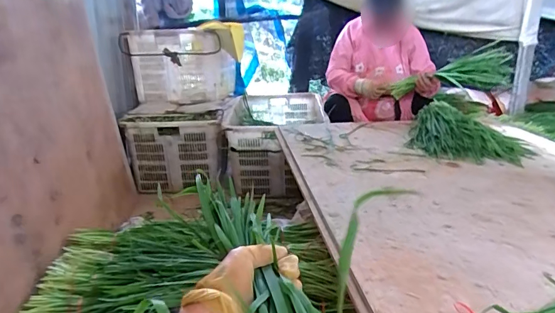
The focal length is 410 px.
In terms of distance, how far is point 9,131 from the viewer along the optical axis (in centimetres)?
93.6

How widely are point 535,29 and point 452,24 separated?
0.452m

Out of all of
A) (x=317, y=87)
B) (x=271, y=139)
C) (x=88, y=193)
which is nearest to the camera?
(x=88, y=193)

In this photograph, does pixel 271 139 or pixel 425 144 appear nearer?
pixel 425 144

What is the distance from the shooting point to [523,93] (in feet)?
8.254

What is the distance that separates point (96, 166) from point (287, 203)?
0.780 m

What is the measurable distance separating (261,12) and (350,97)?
1.044 metres

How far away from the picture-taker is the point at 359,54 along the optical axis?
1893 millimetres

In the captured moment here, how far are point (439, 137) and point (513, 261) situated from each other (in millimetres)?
633

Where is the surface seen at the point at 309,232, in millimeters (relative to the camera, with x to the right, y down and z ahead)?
(89, 215, 1154)

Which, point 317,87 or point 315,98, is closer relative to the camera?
point 315,98

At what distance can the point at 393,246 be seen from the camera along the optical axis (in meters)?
0.806

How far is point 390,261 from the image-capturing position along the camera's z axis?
0.756 metres

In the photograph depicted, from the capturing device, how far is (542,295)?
2.139ft

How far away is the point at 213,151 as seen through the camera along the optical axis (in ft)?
6.042

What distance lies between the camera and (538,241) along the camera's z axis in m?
0.816

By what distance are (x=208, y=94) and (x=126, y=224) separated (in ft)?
2.453

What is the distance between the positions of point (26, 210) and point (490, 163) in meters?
1.250

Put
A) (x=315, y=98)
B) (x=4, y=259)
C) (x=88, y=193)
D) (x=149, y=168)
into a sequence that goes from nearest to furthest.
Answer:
(x=4, y=259)
(x=88, y=193)
(x=149, y=168)
(x=315, y=98)

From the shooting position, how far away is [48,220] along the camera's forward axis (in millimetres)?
1068

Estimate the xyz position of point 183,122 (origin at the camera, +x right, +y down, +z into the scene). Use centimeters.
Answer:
(-40.4, -14.5, 176.7)

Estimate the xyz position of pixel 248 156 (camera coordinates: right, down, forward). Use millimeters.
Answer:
(-124, -1, 1774)

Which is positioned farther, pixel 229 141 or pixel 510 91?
pixel 510 91
